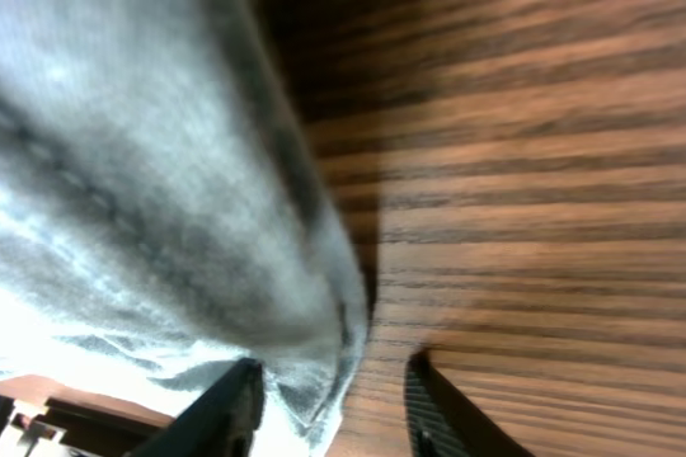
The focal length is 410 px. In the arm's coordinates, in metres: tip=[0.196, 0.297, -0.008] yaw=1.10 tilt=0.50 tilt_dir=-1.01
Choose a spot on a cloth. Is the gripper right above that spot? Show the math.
Cloth: pixel (142, 254)
Going straight down, the gripper lands at: (339, 359)
Gap right in the picture: about -0.043 m
Gap up in the picture: about 0.027 m
Picture right, in the arm's axes = (cos(yaw), sin(yaw)) = (cos(1.10), sin(1.10)) = (0.454, 0.891)
Picture up, in the arm's axes = (-sin(yaw), cos(yaw)) = (-0.891, 0.454)
Move = gap right * picture right + gap up * picture up = -0.043 * (0.454, 0.891) + 0.027 * (-0.891, 0.454) = (-0.044, -0.026) m
Target = tip + move = (0.196, 0.297) + (-0.044, -0.026) = (0.152, 0.271) m
Distance to move = sqrt((-0.044)^2 + (-0.026)^2) = 0.051 m
Lined up (within 0.02 m)? 0.051 >= 0.02, so no
